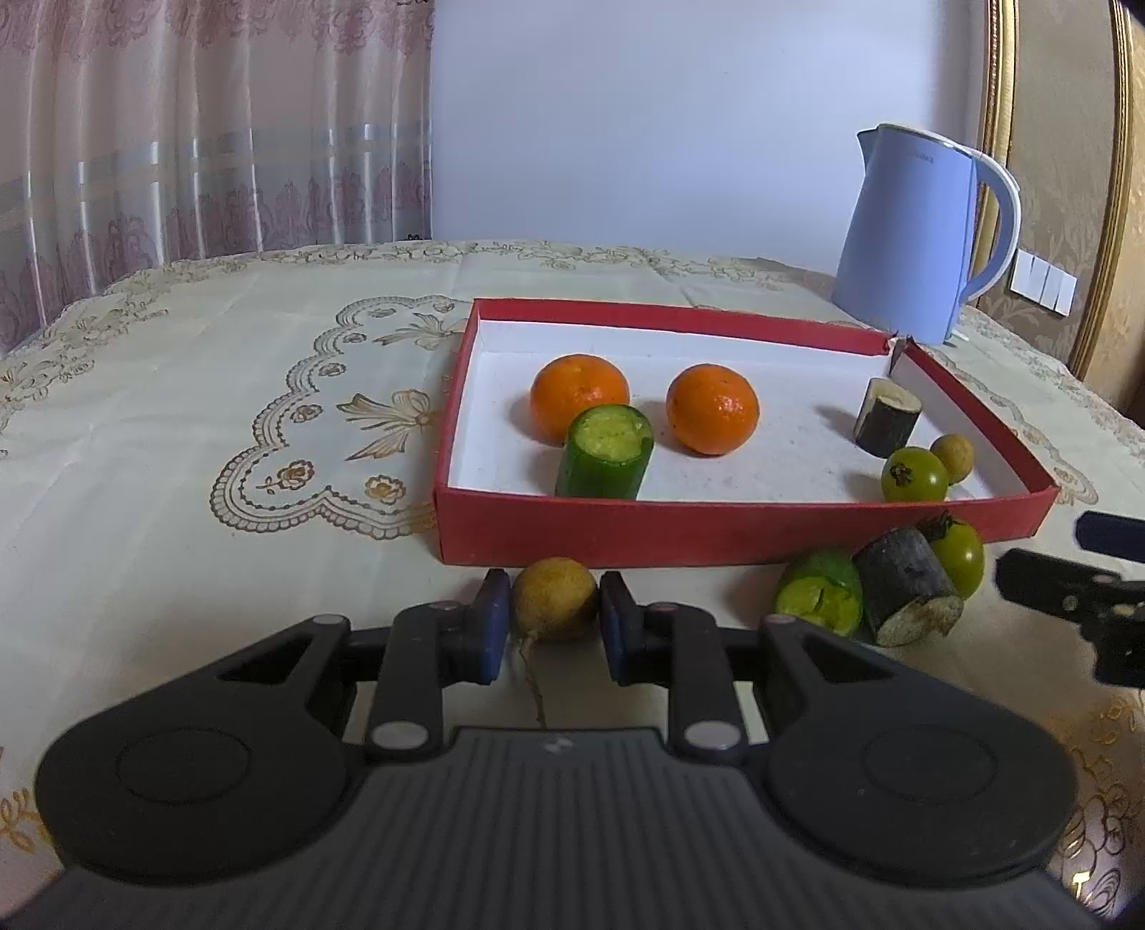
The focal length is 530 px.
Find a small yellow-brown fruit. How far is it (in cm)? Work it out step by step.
Location: (554, 597)
Edge pixels: (555, 557), (555, 639)
Size in pixels = 639 - 557 = 82 px
Physical size ~ 2.4 cm
Depth = focal length * physical size / size in pixels = 530 * 2.4 / 82 = 15.5 cm
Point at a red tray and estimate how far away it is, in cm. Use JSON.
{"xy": [737, 531], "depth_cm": 17.6}
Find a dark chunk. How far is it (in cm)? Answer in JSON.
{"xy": [887, 418], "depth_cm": 25.4}
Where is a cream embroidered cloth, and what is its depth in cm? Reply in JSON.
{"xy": [215, 429], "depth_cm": 24.1}
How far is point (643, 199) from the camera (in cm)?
109.3
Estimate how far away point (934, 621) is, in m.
0.147
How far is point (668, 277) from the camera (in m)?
0.528
